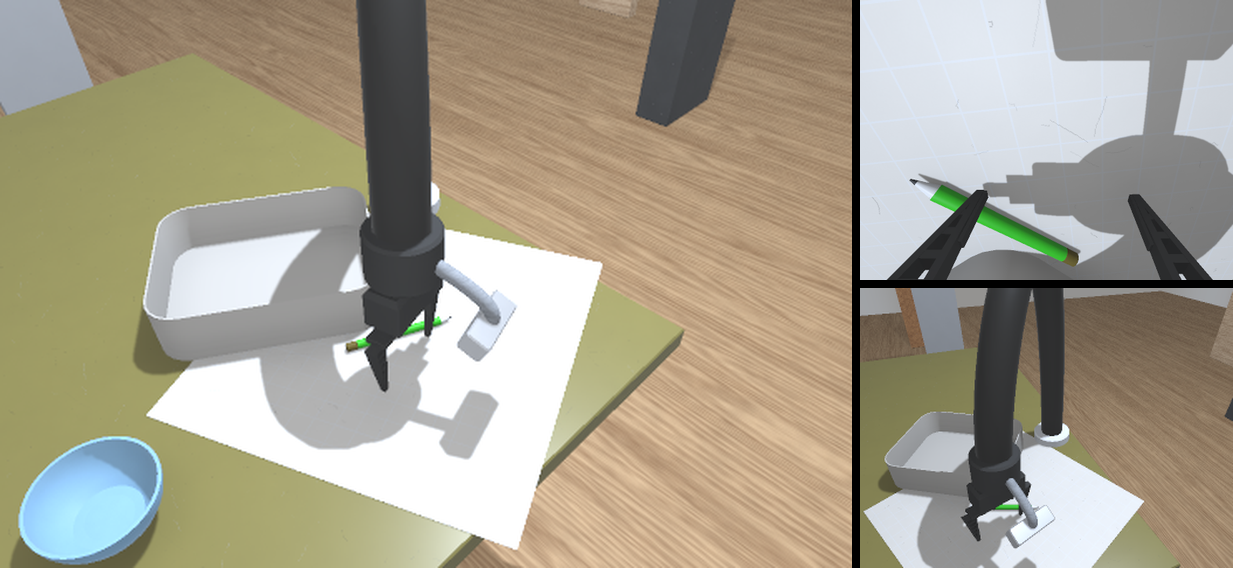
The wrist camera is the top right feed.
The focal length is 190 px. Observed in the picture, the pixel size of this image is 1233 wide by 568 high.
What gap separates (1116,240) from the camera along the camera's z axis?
0.449ft

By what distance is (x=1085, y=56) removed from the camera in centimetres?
7.8

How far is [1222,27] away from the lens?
6.9cm

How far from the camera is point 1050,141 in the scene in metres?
0.099

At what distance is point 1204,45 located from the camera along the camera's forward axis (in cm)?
7.3

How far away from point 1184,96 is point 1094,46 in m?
0.050

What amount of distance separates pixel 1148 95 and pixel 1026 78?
57 mm

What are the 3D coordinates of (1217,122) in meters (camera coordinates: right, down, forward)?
(0.088, -0.009, 0.088)

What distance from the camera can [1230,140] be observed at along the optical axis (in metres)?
0.093

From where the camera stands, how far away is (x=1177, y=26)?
7.0 cm

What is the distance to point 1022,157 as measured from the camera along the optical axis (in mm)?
105

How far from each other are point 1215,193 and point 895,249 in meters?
0.225

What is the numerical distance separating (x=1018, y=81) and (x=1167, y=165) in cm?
9.4

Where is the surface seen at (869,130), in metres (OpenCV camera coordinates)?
(-0.085, -0.005, 0.102)

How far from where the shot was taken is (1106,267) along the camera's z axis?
0.155m

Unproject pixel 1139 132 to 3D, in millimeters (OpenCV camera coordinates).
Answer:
(49, -4, 93)
